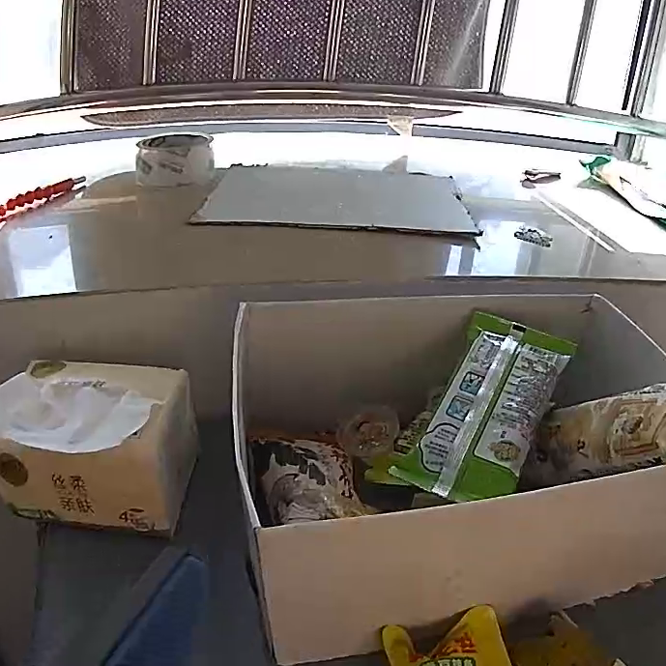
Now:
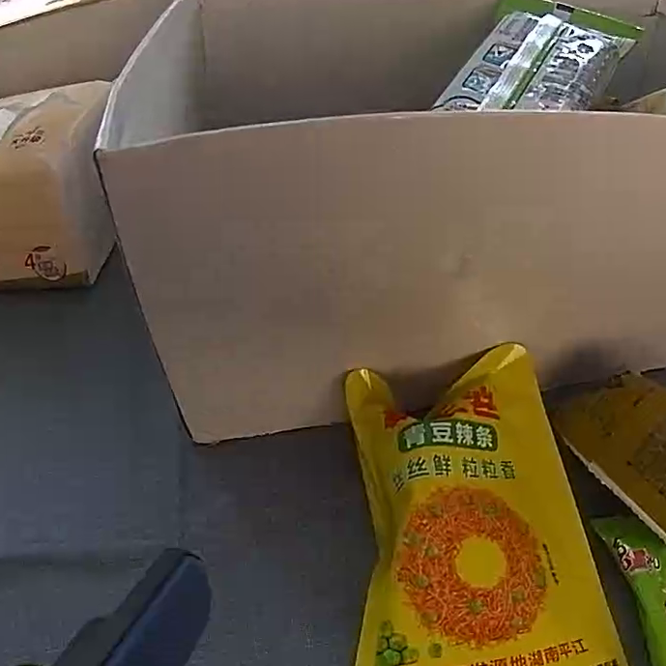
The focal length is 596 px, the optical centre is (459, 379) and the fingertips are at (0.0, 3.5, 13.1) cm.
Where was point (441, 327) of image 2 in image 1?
[441, 602]
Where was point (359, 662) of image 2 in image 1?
out of view
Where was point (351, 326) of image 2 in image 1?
[387, 604]
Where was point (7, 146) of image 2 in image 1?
[119, 442]
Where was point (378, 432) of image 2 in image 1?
[405, 665]
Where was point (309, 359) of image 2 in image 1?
[361, 621]
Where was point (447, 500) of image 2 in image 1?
out of view
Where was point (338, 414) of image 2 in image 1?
[375, 647]
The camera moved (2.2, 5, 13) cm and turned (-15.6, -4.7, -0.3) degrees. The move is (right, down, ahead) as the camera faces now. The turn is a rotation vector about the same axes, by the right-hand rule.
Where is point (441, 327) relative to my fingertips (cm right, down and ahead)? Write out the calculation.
Same point in image 1: (441, 602)
Lens distortion: too large to triangulate
Depth ≈ 19.4 cm
Right of the camera = (x − centre x) × depth ÷ focal length = (441 − 459) × 19.4 ÷ 596 = -0.6 cm
Down from the camera = (y − centre y) × depth ÷ focal length = (327 − 379) × 19.4 ÷ 596 = -1.7 cm
From the fingertips = (right, down, depth) − fingertips = (-0.6, -1.7, 19.4) − (0.0, 3.5, 13.1) = (-0.6, -5.2, 6.3) cm
Between the fingers? no
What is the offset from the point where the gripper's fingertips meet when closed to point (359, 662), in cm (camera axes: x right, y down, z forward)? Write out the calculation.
Same point in image 1: out of view, so can't triangulate
Depth ≈ 15.4 cm
Right of the camera ≈ -2.8 cm
Down from the camera ≈ 8.0 cm
From the fingertips = (right, down, depth) − fingertips = (-2.8, 8.0, 15.4) − (0.0, 3.5, 13.1) = (-2.8, 4.5, 2.3) cm
Between the fingers? no
